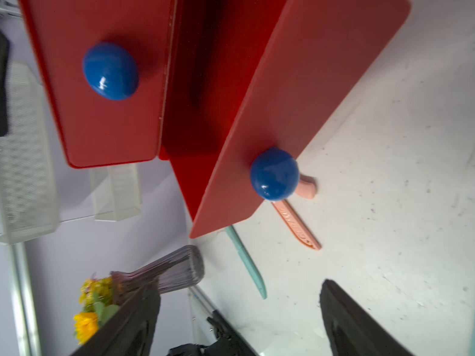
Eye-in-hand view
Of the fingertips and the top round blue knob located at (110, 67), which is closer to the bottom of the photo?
the fingertips
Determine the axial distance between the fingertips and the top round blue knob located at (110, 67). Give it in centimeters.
7.9 centimeters
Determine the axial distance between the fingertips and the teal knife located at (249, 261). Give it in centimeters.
19.6 centimeters
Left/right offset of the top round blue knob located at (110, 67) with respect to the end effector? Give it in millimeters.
80 millimeters to the left
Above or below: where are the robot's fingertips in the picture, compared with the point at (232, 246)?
below
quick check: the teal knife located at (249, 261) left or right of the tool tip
right
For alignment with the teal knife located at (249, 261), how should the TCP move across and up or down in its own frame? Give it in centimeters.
2.0 centimeters to the right / 19.3 centimeters down
